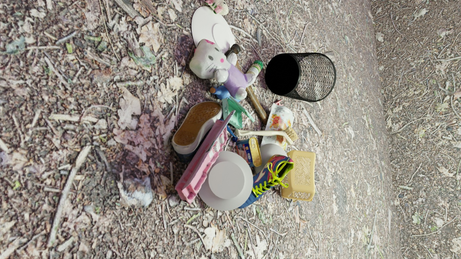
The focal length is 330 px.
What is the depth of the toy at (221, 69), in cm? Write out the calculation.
Opposite edges: (196, 47), (253, 82)
Physical size across the view ≈ 20.7 cm
Size in pixels = √((253 - 196)² + (82 - 47)²) = 67 px
Distance from the camera = focal length · physical size / size in pixels = 330 · 20.7 / 67 = 102.0 cm
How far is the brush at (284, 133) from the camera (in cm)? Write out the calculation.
Opposite edges: (235, 129), (296, 139)
Physical size across the view ≈ 21.9 cm
Size in pixels = √((296 - 235)² + (139 - 129)²) = 62 px
Distance from the camera = focal length · physical size / size in pixels = 330 · 21.9 / 62 = 116.6 cm
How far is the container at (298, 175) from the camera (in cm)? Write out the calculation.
Opposite edges: (298, 150), (298, 200)
Physical size across the view ≈ 19.6 cm
Size in pixels = 200 - 150 = 50 px
Distance from the camera = focal length · physical size / size in pixels = 330 · 19.6 / 50 = 129.4 cm
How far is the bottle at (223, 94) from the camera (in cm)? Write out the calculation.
Opposite edges: (209, 90), (242, 99)
Physical size across the view ≈ 11.0 cm
Size in pixels = √((242 - 209)² + (99 - 90)²) = 34 px
Distance from the camera = focal length · physical size / size in pixels = 330 · 11.0 / 34 = 106.8 cm
